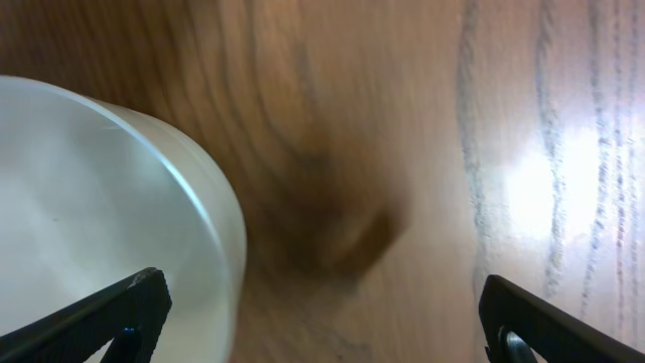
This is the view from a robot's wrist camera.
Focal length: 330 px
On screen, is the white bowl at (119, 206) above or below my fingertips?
The white bowl at (119, 206) appears above the fingertips in the camera image.
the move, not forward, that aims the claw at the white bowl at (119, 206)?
The offset is 0.083m to the left and 0.005m up.
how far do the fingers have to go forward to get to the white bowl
0.046m or so.
